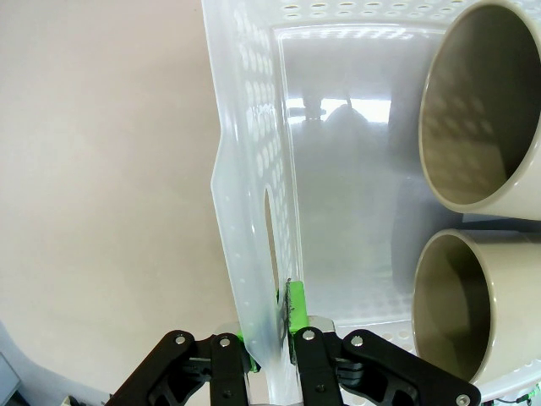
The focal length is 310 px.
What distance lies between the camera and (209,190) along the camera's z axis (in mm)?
176

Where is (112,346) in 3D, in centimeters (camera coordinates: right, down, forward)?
(-15.4, 13.6, 25.1)

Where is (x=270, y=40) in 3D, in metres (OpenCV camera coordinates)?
(0.000, -0.084, 0.139)

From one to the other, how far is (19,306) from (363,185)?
384 mm

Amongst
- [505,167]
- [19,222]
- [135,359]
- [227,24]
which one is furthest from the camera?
[135,359]

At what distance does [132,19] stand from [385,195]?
7.05 inches

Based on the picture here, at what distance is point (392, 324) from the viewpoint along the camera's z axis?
0.669 feet

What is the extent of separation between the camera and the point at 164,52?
0.481ft

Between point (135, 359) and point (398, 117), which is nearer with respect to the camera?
point (398, 117)

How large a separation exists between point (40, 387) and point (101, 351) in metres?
0.302

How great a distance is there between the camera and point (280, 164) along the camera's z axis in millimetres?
147

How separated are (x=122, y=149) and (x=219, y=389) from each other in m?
0.150

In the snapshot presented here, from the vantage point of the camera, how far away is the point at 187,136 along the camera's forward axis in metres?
0.164

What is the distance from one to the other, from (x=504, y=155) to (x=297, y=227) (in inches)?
5.09

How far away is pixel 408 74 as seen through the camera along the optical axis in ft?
0.471

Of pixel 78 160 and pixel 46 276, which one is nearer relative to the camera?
pixel 78 160

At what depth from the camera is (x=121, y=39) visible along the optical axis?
0.145 metres

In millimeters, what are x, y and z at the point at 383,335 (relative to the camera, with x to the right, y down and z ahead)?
(83, 94, 201)

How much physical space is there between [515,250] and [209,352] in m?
0.142

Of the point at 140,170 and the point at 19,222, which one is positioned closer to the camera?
the point at 140,170

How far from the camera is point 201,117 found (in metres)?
0.159

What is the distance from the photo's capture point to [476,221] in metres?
0.167

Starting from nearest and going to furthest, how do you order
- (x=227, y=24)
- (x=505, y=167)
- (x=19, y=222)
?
1. (x=227, y=24)
2. (x=505, y=167)
3. (x=19, y=222)
